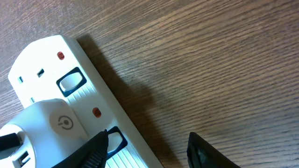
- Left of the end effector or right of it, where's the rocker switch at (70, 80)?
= left
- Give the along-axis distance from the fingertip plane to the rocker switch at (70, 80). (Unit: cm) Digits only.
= 3.3
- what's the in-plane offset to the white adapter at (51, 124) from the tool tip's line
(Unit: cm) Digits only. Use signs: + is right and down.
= (-5.5, -1.4)
